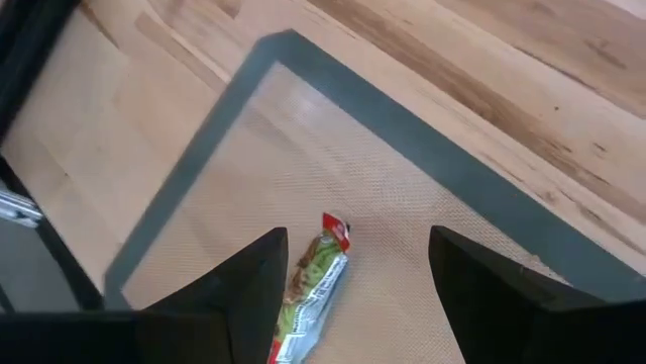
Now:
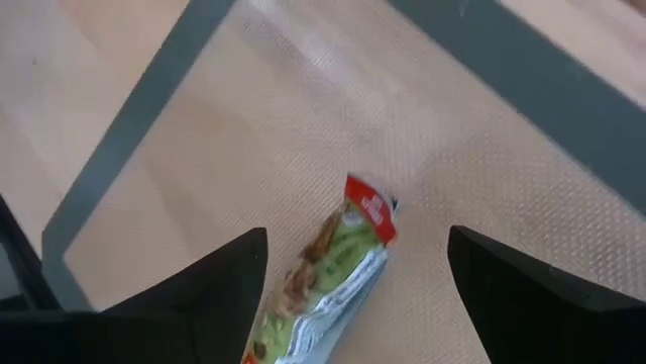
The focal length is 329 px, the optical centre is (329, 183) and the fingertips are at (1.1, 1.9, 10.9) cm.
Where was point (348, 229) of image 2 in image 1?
[324, 245]
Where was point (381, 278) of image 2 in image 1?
[345, 273]
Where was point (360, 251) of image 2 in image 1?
[331, 257]
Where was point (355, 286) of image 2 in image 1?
[331, 279]
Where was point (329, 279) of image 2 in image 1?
[314, 276]
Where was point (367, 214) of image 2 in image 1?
[335, 235]
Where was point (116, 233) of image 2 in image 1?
[164, 267]
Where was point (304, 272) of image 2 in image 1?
[299, 274]
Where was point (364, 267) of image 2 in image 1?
[334, 267]
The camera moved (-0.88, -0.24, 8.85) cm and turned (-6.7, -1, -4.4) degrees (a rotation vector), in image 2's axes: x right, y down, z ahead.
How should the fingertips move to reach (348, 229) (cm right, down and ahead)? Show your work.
Same point in image 1: (324, 245)
Lens distortion: small
With the camera's turn undone = (324, 245) rotated by (6.7, 1, 4.4) degrees = (327, 206)
Disparity in y = 206 - 229 = -23 px
Pixels from centre = 206 - 183 = 23 px
Depth = (focal length * move down - pixels from centre * move ahead) / disparity = (329 * (-0.24) - 23 * 8.85) / (-23) = (-78.96 - 203.55) / (-23) = -282.51 / (-23) = 12.3 cm
Right of the camera = (x - centre x) * depth / focal length = (348 - 329) * 12.3 / 329 = 0.7 cm
Down from the camera = (y - centre y) * depth / focal length = (229 - 183) * 12.3 / 329 = 1.7 cm
From the fingertips = (right, down, depth) - fingertips = (0.7, 1.7, 12.3) - (1.1, 1.9, 10.9) = (-0.4, -0.2, 1.4) cm
Between the fingers? maybe
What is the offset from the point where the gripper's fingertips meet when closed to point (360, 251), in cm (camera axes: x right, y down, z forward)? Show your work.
Same point in image 1: (331, 257)
Lens distortion: small
With the camera's turn undone = (331, 257) rotated by (6.7, 1, 4.4) degrees = (333, 218)
Disparity in y = 218 - 251 = -33 px
Pixels from centre = 218 - 183 = 35 px
Depth = (focal length * move down - pixels from centre * move ahead) / disparity = (329 * (-0.24) - 35 * 8.85) / (-33) = (-78.96 - 309.75) / (-33) = -388.71 / (-33) = 11.8 cm
Right of the camera = (x - centre x) * depth / focal length = (360 - 329) * 11.8 / 329 = 1.1 cm
Down from the camera = (y - centre y) * depth / focal length = (251 - 183) * 11.8 / 329 = 2.4 cm
From the fingertips = (right, down, depth) - fingertips = (1.1, 2.4, 11.8) - (1.1, 1.9, 10.9) = (0.0, 0.5, 0.9) cm
Between the fingers? maybe
